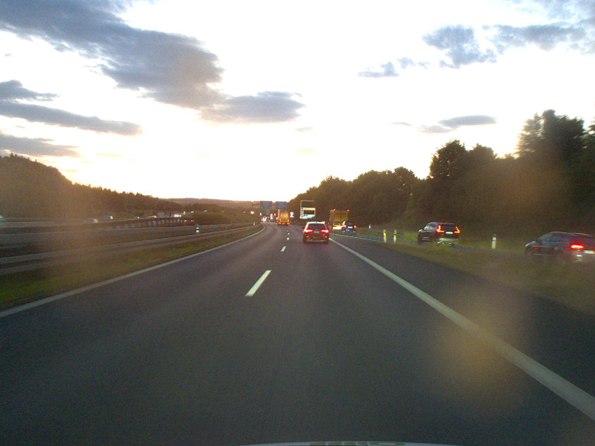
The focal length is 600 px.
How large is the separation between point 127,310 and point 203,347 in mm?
3424

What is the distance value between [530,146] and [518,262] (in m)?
36.0

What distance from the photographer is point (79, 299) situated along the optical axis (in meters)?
11.7

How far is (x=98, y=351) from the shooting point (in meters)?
7.02

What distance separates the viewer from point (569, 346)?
24.0 feet

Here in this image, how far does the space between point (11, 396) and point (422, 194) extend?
2775 inches

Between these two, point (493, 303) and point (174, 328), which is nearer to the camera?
point (174, 328)

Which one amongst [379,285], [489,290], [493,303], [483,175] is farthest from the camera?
[483,175]

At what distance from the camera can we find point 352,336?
8.02 m

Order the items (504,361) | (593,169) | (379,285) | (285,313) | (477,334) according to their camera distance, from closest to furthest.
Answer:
1. (504,361)
2. (477,334)
3. (285,313)
4. (379,285)
5. (593,169)

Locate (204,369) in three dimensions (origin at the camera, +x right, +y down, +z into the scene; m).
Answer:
(-0.95, 1.43, 6.21)

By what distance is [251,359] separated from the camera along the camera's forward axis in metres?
6.68

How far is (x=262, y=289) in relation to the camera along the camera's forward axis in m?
13.4

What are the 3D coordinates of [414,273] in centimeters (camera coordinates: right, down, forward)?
(343, 142, 1754)

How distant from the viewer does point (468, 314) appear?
9.72m

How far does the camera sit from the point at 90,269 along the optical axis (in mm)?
16156

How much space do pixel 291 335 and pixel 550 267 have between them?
1102 centimetres

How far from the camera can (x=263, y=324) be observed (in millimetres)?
8839

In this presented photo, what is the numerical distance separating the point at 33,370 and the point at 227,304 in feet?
16.5

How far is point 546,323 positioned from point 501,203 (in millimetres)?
44612

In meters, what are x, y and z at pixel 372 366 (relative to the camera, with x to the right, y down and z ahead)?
(0.79, 1.44, 6.31)

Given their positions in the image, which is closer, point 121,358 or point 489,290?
point 121,358

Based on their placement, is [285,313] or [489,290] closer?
[285,313]
